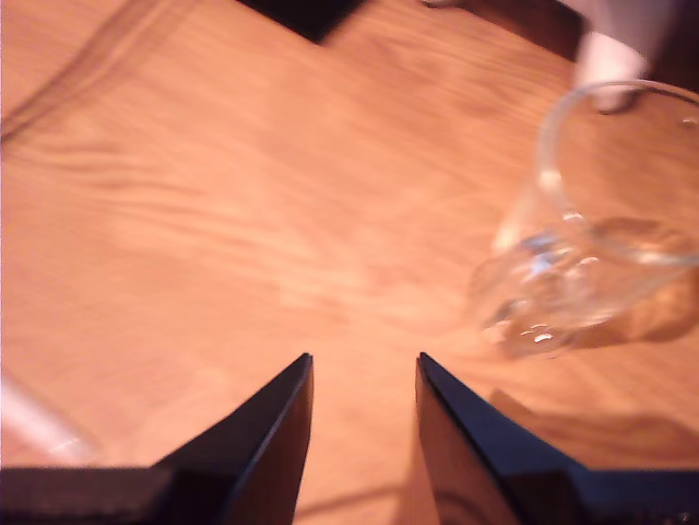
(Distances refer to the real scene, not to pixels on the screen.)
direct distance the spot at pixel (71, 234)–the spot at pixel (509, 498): 25.5 cm
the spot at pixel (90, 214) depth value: 26.2 cm
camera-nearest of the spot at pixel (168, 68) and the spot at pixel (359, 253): the spot at pixel (359, 253)
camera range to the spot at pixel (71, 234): 25.7 cm
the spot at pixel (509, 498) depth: 7.2 cm
